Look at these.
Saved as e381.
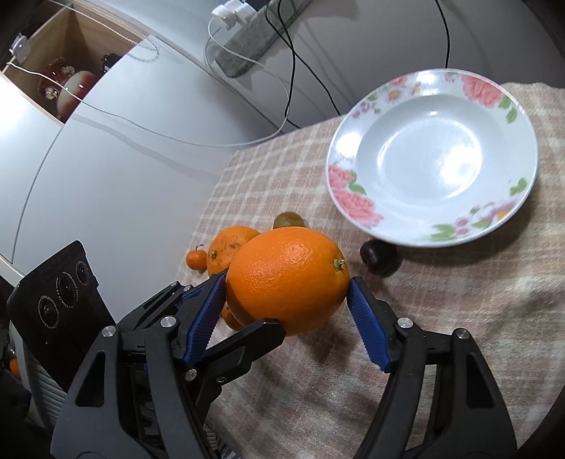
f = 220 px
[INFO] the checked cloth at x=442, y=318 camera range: 9.5 centimeters
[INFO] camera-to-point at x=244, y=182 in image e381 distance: 36.5 centimeters
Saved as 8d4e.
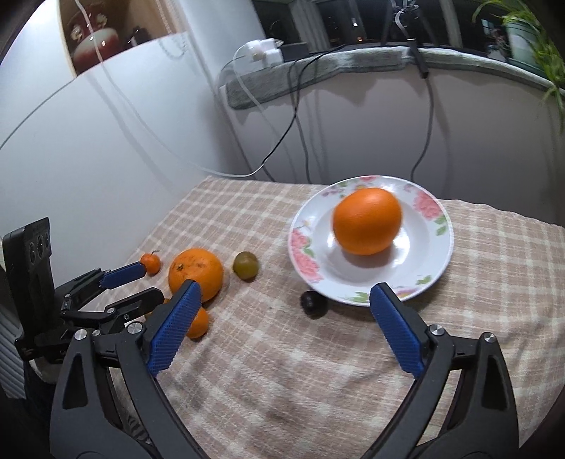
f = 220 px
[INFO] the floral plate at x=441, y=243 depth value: 17.3 centimeters
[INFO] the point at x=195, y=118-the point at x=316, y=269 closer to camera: the point at x=316, y=269
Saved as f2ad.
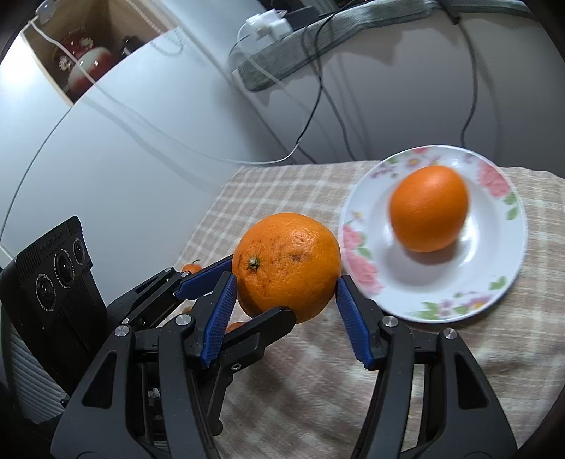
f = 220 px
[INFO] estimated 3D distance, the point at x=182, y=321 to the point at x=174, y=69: 50.4 centimeters
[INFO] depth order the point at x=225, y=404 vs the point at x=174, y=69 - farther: the point at x=174, y=69
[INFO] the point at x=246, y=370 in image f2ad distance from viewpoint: 18.9 centimeters
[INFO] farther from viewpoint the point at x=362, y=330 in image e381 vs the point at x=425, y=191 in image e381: the point at x=425, y=191 in image e381
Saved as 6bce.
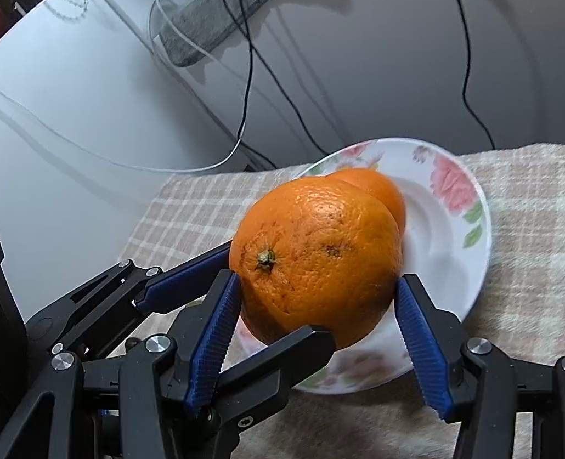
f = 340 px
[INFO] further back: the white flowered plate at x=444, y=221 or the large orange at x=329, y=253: the white flowered plate
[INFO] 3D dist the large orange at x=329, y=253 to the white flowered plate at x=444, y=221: 11.0 centimeters
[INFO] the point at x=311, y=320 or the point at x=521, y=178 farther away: the point at x=521, y=178
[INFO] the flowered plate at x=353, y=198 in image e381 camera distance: 15.4 centimeters
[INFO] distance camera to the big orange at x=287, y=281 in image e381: 9.5 centimeters
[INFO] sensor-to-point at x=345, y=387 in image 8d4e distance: 13.6 centimeters
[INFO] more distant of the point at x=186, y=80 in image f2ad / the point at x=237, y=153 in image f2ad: the point at x=237, y=153 in image f2ad
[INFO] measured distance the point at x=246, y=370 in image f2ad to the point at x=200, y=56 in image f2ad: 60.1 centimeters
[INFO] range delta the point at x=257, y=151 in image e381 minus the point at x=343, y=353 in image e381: 26.2 centimeters
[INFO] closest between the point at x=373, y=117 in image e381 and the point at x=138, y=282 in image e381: the point at x=373, y=117 in image e381
